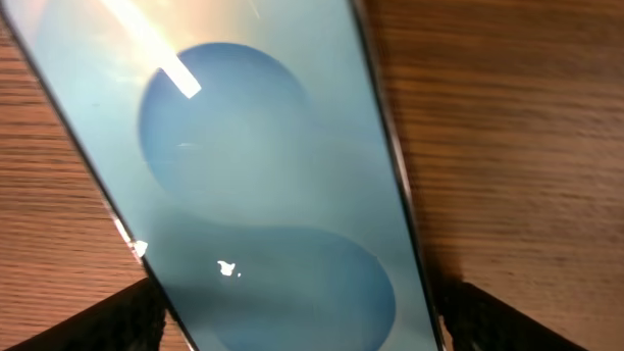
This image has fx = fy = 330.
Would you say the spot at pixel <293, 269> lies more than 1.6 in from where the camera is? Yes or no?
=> yes
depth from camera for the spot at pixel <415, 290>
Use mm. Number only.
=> 93
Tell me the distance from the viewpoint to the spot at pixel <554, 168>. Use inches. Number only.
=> 3.2
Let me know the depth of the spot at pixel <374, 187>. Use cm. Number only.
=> 8.3
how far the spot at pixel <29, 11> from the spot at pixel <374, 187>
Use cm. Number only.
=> 8.6
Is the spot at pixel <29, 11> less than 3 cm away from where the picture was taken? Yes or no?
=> no
